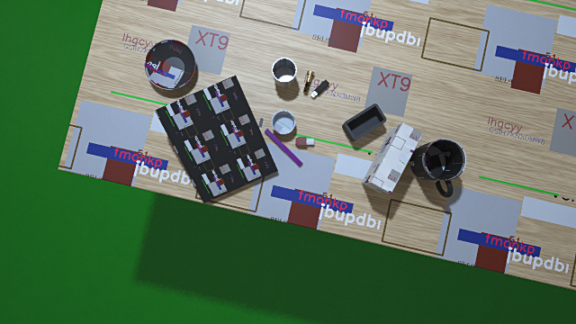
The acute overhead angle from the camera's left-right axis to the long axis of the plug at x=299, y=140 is 0 deg.
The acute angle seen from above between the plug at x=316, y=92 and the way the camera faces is 46 deg.
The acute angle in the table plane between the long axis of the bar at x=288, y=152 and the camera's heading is 45 deg.
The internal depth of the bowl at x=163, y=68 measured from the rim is 1 in.
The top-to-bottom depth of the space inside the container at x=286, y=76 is 2 in.
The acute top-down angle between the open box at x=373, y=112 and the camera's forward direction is 58 deg.
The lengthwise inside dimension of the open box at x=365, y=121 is 3 in.
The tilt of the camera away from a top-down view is 3 deg.
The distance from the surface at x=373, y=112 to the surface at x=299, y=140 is 6 in.
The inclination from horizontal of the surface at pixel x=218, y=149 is 23 deg.
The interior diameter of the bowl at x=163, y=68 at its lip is 4 in.
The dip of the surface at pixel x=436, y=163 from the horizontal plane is 0 deg.
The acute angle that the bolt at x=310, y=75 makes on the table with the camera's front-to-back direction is 15 deg.
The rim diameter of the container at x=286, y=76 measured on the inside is 2 in.
